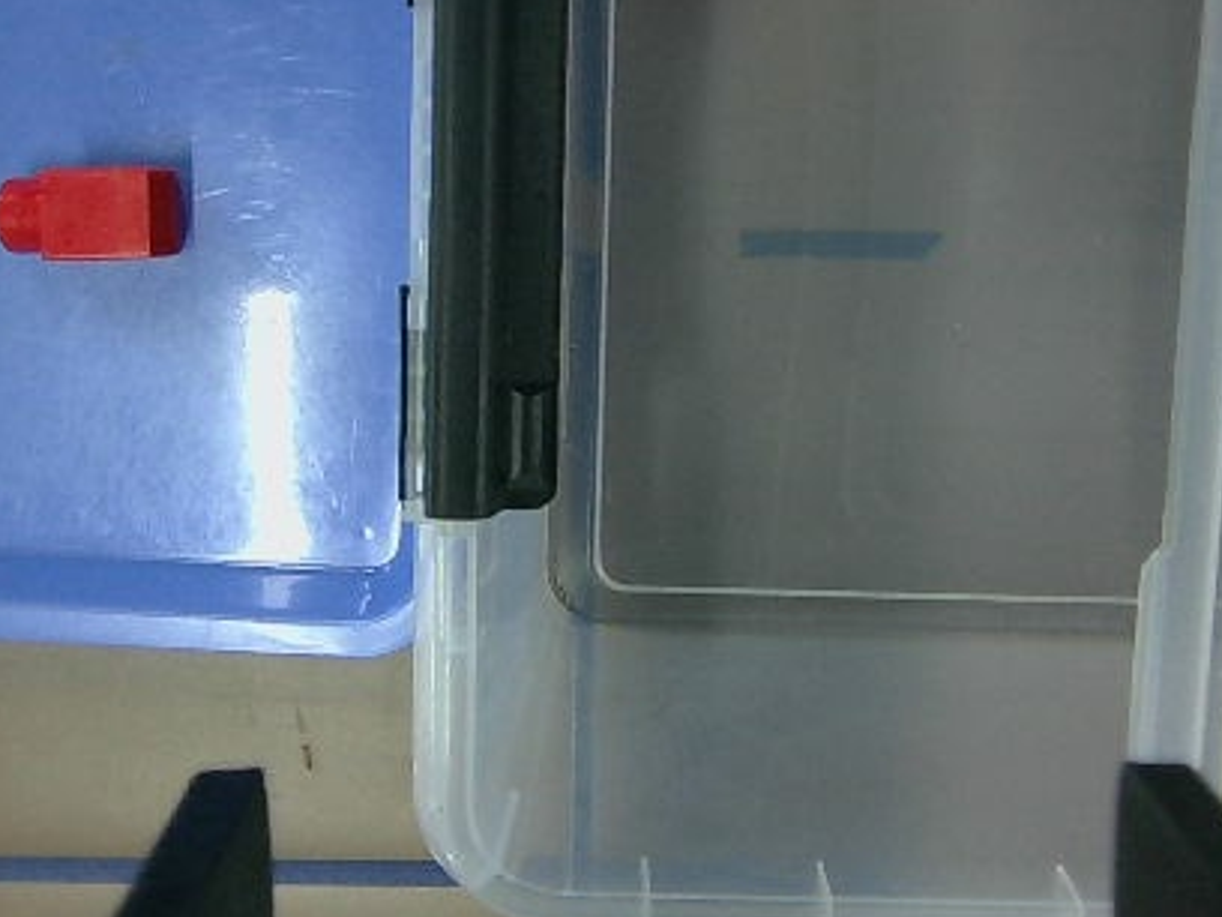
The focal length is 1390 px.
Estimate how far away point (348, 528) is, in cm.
50.9
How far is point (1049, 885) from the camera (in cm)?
35.2
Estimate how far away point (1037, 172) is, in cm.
50.0
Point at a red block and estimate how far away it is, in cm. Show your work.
Pixel: (85, 214)
Endpoints: (88, 169), (88, 259)
Span in pixels = 259 - 169 = 90 px
Actual span ≈ 3.0 cm
Distance = focal length · actual span / span in pixels = 1390 · 3.0 / 90 = 46.3 cm
